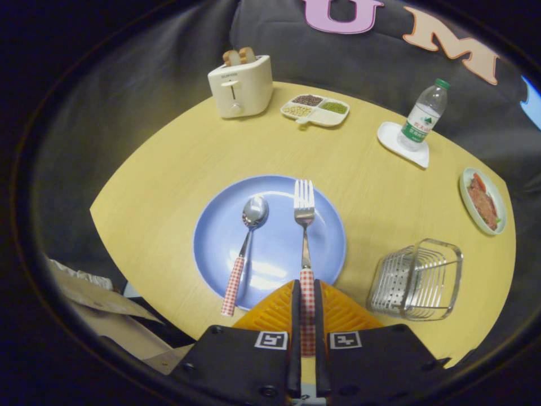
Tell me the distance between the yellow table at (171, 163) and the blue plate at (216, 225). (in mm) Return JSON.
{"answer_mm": 237}
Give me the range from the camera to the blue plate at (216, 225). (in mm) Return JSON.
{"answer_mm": 272}
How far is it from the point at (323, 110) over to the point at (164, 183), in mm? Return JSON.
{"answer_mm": 423}
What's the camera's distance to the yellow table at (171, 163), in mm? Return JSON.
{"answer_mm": 382}
